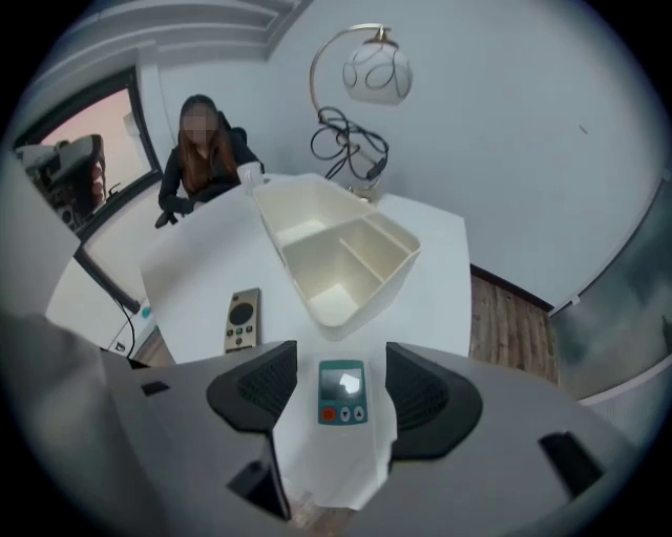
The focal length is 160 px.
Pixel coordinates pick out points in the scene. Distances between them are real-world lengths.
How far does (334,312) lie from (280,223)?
209 mm

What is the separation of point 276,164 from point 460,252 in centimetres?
187.7

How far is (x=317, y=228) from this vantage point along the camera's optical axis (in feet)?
1.068

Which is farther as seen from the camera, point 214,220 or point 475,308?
point 475,308

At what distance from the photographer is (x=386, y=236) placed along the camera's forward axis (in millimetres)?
148

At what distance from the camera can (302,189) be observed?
0.919 ft

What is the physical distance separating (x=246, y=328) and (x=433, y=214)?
0.467m

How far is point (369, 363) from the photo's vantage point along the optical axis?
16.5 centimetres

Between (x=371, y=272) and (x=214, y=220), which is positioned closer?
(x=371, y=272)

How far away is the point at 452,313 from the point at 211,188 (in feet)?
3.528

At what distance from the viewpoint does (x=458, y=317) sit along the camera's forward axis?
0.196m

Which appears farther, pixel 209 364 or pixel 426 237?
pixel 426 237

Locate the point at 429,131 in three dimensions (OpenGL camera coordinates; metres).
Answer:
(0.554, 0.833, -0.723)

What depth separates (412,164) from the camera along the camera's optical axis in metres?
0.928

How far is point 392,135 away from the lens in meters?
0.857

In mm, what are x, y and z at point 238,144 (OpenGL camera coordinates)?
(-568, 691, -674)

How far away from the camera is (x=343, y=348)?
17.7 centimetres
